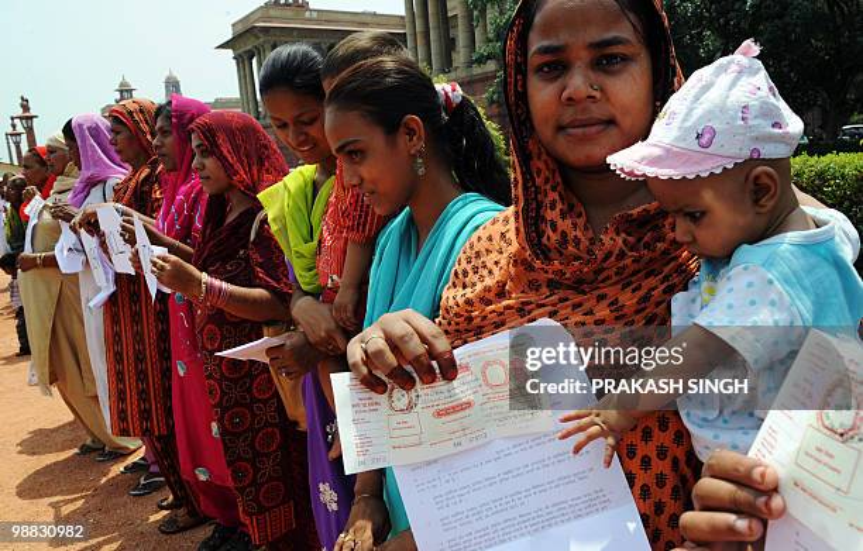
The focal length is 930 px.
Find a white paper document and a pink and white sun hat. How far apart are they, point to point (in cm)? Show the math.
White paper document: at (436, 410), depth ≈ 92.8 cm
Pink and white sun hat: at (715, 123), depth ≈ 90.1 cm
Gap across the image ≈ 38.9 cm
Depth gap = 92.8 − 90.1 = 2.7 cm
Distance = √(gap across the image² + depth gap²) = √(38.9² + 2.7²) = 39.0 cm
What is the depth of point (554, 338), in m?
0.93
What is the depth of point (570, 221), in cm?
96.9
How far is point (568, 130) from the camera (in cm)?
95.7
